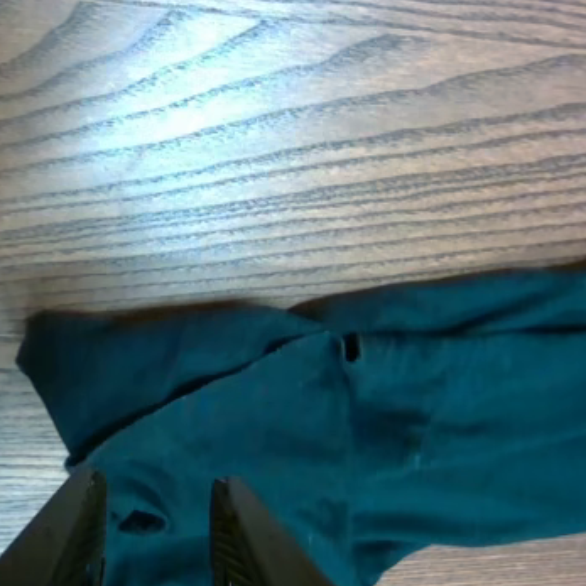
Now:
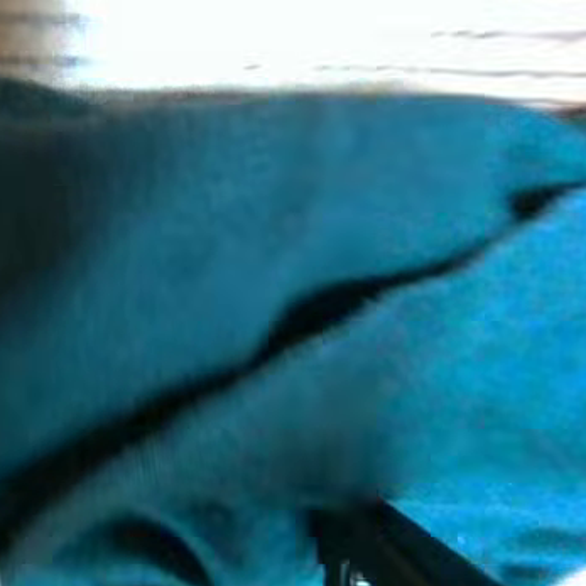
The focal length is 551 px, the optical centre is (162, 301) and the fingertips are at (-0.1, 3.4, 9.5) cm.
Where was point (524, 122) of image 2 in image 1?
[272, 316]
